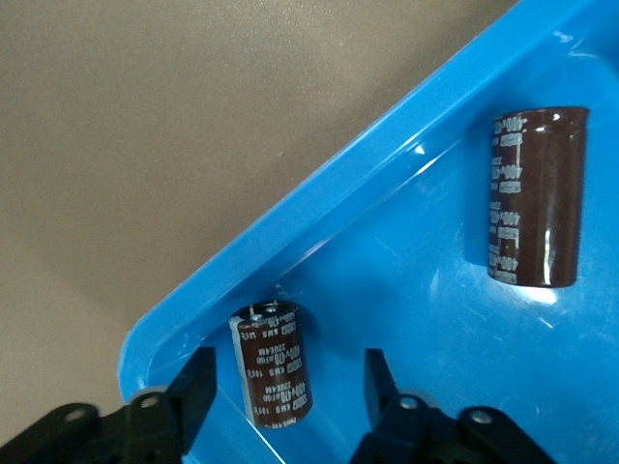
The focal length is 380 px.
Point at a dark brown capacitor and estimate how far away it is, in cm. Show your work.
Location: (538, 159)
Edges: (529, 285), (542, 108)
Size in pixels = sqrt((542 - 529)^2 + (285 - 108)^2) = 177 px
Real size ≈ 6.0 cm
Depth = focal length * real size / size in pixels = 380 * 6.0 / 177 = 12.9 cm
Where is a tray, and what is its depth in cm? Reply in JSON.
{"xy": [377, 244], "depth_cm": 16.2}
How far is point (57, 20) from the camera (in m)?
0.171
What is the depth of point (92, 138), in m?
0.177
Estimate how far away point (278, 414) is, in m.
0.151
